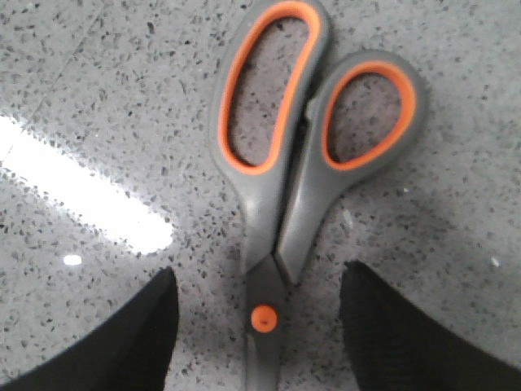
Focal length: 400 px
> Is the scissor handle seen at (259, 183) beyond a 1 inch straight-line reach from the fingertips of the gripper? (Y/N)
Y.
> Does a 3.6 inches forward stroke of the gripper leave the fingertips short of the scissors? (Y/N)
N.
